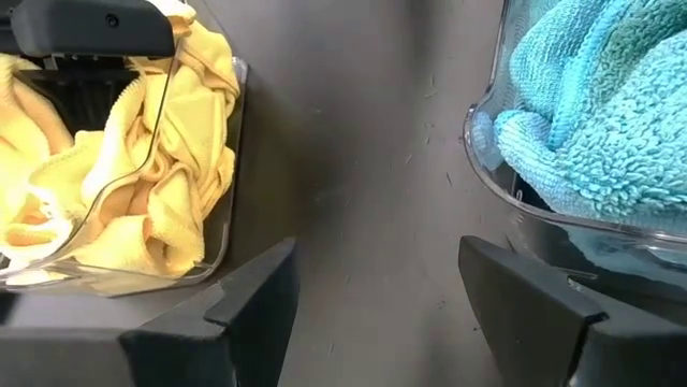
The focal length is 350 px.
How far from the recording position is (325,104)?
0.28 metres

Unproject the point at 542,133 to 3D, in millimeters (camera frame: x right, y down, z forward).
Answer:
(61, -20, 107)

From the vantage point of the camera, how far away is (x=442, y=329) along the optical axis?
0.18 m

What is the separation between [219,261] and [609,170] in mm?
239

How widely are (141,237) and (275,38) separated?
0.818ft

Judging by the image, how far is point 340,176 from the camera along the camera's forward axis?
0.25m

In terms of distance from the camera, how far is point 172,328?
0.06 metres

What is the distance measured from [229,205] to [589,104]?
0.799 feet

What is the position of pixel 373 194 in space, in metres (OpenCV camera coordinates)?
(0.018, -0.002, 0.233)

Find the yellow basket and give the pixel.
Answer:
[220,161]

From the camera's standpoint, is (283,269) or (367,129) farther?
(367,129)

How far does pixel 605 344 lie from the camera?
54mm

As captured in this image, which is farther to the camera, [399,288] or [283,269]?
[399,288]

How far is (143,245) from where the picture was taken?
18.7 centimetres

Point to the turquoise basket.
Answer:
(484, 161)

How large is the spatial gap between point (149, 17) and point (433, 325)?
0.23 metres

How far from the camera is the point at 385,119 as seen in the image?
0.26 m

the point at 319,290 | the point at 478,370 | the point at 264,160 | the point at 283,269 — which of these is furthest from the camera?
the point at 264,160

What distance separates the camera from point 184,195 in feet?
0.68
